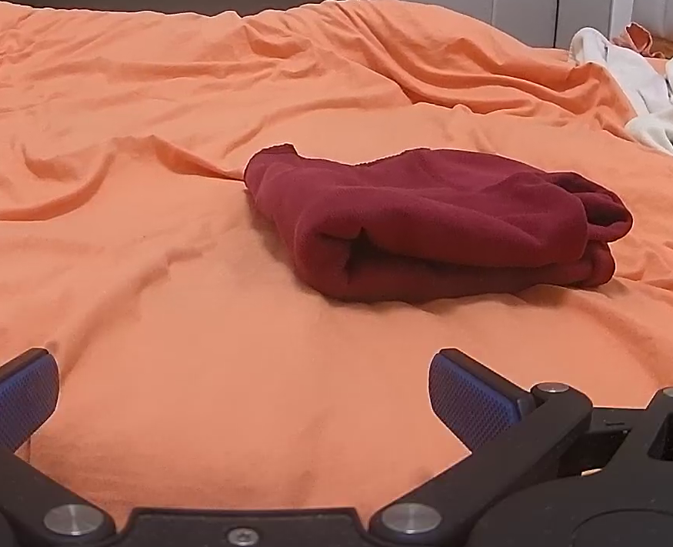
Query: Between the dark red garment at column 430, row 224 and the surface at column 316, row 460, what's the distance, in centimetres?
Result: 14.0 cm
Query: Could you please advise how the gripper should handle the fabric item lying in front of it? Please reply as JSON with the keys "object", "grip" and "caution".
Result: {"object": "folded dark red garment", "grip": "close the jaws gently around the folded layers together", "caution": "lift slowly so it does not unfold, and avoid pinching the sheet underneath"}
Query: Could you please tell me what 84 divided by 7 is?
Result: It is 12.
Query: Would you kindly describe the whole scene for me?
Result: A folded dark red garment lies on a rumpled orange sheet, with the black jaws of a gripper in the foreground. Some white fabric is visible towards the upper right.
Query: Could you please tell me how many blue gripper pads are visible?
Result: There are two blue gripper pads visible.
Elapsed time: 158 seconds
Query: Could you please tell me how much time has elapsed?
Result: The elapsed time is 158 seconds.
